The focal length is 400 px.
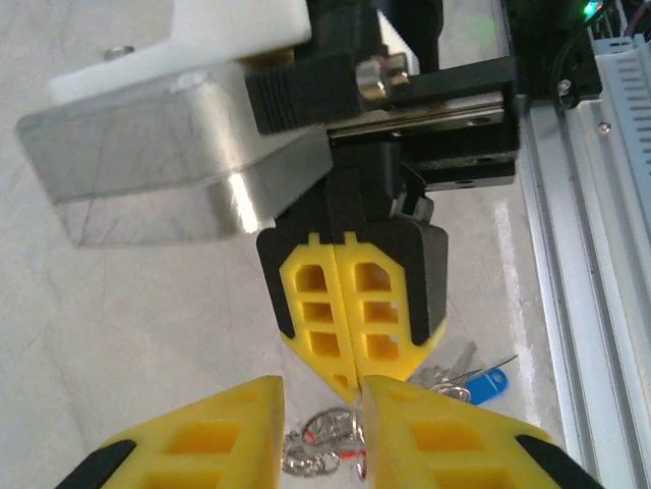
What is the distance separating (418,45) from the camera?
12.3cm

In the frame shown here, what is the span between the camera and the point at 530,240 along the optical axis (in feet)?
1.088

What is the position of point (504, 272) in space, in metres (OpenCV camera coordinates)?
(0.151, 0.022, 0.326)

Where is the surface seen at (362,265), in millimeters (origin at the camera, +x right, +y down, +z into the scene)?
(12, 6, 116)

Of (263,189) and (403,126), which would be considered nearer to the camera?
(263,189)

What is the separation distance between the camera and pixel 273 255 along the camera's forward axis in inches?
4.89

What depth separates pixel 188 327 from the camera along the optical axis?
35.0 centimetres

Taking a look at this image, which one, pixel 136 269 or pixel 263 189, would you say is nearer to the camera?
pixel 263 189

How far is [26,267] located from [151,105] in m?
0.438

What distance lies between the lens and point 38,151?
6.3cm

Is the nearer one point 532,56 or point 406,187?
point 406,187

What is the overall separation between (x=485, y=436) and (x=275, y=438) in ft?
0.132

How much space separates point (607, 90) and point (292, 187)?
421mm

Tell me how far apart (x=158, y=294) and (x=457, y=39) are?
0.393 m

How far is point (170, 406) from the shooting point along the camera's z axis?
32.9cm

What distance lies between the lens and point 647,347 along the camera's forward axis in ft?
0.958

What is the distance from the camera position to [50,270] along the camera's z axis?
0.390 metres
